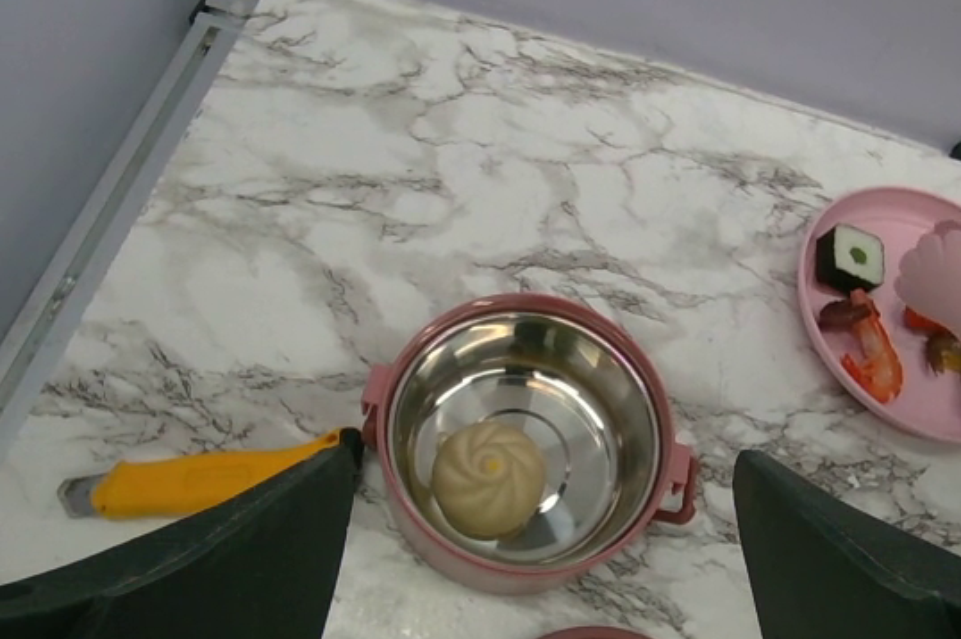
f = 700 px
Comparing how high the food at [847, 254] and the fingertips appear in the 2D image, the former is higher.
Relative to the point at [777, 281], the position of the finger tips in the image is lower.
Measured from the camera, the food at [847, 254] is 47.1cm away.
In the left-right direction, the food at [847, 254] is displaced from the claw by 19.2cm right.
